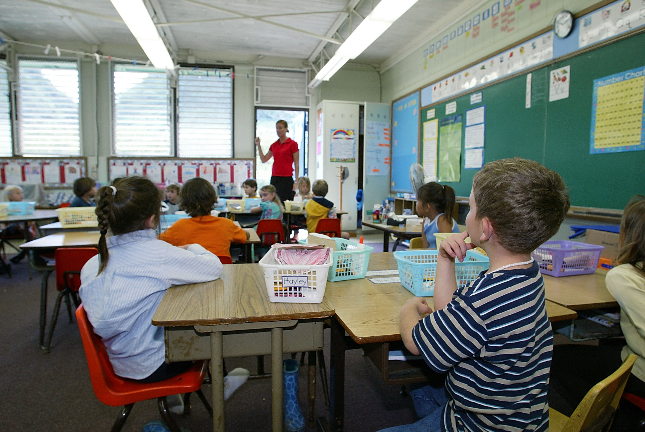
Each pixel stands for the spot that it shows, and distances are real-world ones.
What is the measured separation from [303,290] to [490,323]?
578 millimetres

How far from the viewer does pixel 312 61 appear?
23.6 ft

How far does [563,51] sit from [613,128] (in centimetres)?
91

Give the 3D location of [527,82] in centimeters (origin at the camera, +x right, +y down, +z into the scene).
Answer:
(206, -134, 378)

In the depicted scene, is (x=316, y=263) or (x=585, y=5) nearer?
(x=316, y=263)

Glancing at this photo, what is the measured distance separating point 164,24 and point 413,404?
4.92m

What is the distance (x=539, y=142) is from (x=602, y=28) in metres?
1.02

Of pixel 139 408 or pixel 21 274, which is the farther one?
pixel 21 274

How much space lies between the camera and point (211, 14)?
539 centimetres

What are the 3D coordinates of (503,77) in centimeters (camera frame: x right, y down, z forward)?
(197, -151, 411)

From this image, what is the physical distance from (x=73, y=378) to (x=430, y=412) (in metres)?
1.98

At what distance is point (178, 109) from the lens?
22.6 ft

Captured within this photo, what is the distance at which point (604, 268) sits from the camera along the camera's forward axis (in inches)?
77.4

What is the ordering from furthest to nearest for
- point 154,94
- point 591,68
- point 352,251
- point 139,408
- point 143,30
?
point 154,94 → point 143,30 → point 591,68 → point 139,408 → point 352,251

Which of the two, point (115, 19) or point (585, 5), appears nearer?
point (585, 5)

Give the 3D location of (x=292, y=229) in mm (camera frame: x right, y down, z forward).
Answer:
(-397, 171, 4949)

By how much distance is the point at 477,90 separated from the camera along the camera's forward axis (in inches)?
179

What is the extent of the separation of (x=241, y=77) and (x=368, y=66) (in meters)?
2.47

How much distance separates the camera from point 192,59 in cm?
684

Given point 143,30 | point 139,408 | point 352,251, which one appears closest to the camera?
point 352,251

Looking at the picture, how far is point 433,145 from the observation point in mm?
5520

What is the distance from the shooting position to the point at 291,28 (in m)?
4.35

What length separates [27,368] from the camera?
2.21 m
